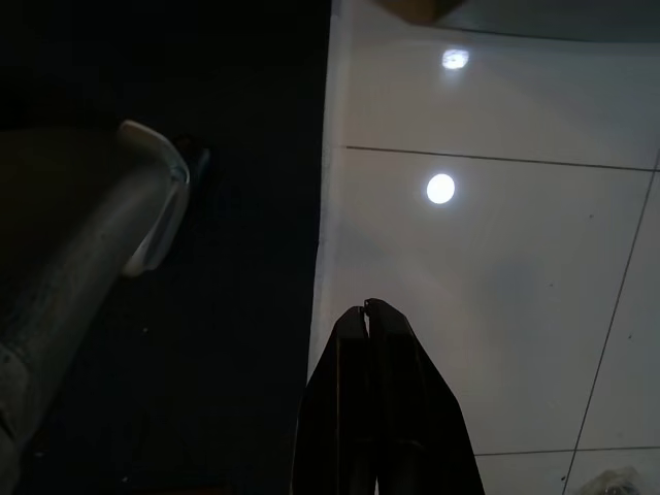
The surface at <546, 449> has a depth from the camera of 33.5 inches.
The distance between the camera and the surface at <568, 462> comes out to 33.8 inches.
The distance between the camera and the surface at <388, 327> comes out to 3.4 inches.
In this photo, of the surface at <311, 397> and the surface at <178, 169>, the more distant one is the surface at <178, 169>.
